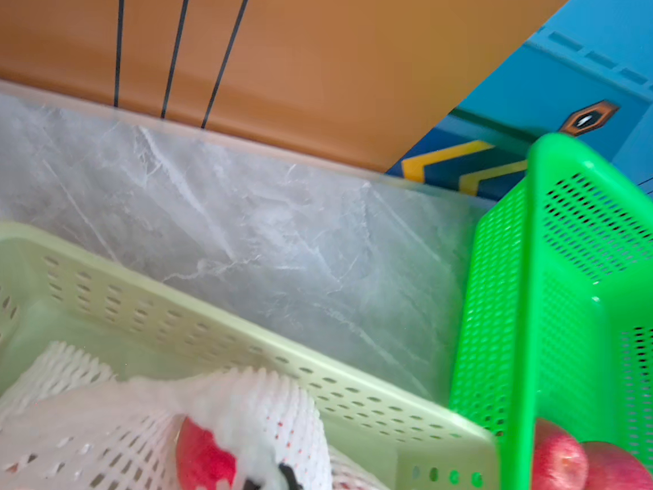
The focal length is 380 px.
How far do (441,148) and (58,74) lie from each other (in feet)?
1.140

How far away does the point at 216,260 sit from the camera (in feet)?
0.905

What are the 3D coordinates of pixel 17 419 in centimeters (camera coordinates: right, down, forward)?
(-12.7, 6.7, 13.6)

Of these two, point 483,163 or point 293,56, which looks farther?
point 483,163

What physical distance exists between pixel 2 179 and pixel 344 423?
0.895 ft

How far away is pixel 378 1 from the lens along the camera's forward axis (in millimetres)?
268

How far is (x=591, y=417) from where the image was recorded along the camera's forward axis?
412 mm

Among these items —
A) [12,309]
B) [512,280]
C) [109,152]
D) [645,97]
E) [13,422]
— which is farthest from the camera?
[645,97]

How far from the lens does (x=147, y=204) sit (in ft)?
0.869

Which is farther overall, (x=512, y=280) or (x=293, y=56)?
(x=512, y=280)

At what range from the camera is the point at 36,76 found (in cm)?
26.5

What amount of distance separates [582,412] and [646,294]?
15.1 cm

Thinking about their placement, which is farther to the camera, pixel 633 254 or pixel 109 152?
pixel 633 254

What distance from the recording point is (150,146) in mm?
284

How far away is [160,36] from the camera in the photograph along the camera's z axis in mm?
260

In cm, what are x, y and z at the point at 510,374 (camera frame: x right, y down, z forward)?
(11.2, 7.6, 25.2)

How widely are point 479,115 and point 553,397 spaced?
0.856 feet

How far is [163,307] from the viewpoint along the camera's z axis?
17.3 cm

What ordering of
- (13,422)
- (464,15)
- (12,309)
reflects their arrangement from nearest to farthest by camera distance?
(13,422) → (12,309) → (464,15)

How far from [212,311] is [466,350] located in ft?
0.788

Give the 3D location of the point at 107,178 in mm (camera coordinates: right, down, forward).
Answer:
(-158, -45, 257)

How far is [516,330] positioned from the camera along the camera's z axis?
0.266 meters

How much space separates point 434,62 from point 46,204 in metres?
0.298
